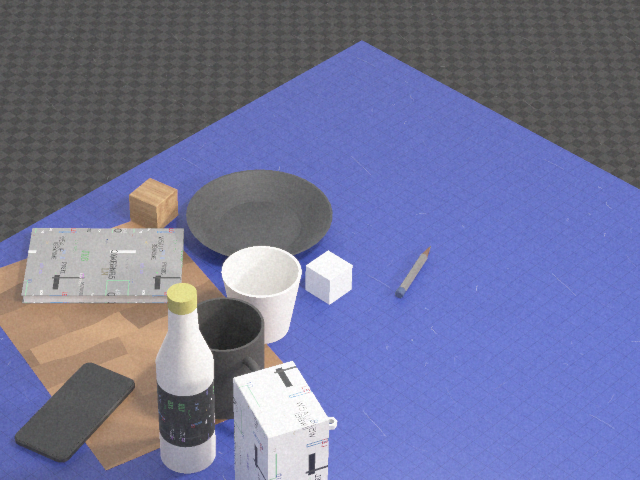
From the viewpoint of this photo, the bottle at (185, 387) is 191 centimetres away.
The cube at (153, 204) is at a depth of 228 centimetres.
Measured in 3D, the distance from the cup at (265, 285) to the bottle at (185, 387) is 30 centimetres.
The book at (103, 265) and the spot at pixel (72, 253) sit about 5 centimetres from each other.
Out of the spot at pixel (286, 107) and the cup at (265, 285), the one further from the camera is the spot at pixel (286, 107).
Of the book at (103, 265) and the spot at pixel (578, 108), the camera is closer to the book at (103, 265).
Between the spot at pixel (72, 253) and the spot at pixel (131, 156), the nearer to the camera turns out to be the spot at pixel (72, 253).
